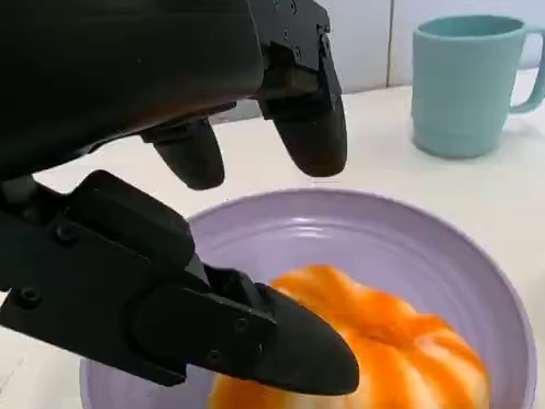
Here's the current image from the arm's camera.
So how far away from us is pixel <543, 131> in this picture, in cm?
That's 37.6 cm.

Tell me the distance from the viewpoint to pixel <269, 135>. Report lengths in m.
Approximately 0.425 m.

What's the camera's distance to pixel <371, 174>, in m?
Close to 0.346 m.

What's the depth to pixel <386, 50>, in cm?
I'd estimate 46.5 cm.

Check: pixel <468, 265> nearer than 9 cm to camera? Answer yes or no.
no

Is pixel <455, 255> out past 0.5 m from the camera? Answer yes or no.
no

